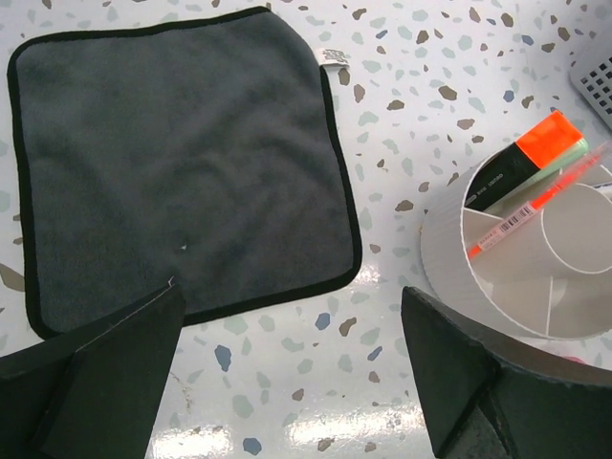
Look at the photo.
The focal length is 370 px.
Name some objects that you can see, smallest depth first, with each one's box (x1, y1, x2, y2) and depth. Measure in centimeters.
1. orange pen: [468, 142, 612, 259]; 21.9 cm
2. black and orange highlighter: [465, 111, 582, 211]; 25.8 cm
3. white pen holder: [421, 161, 612, 339]; 25.9 cm
4. dark gray cloth: [9, 9, 361, 335]; 34.0 cm

